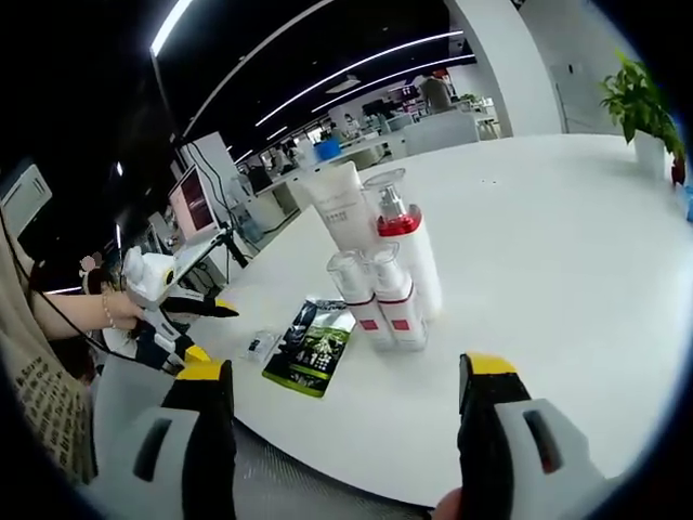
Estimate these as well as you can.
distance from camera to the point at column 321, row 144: 272.4 cm
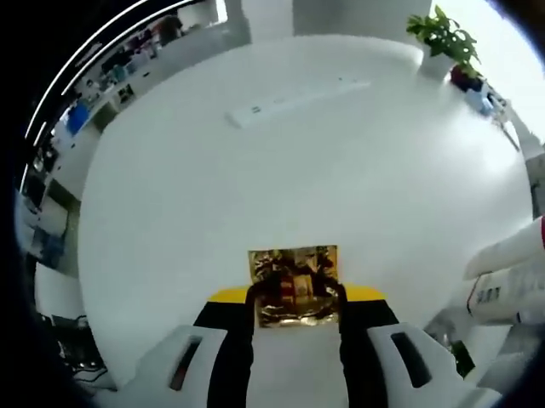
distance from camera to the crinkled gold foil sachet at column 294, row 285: 11.4 cm
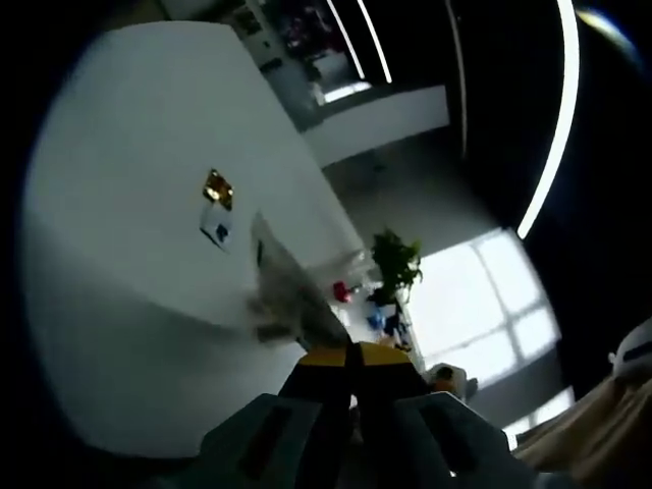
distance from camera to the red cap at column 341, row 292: 30.3 cm
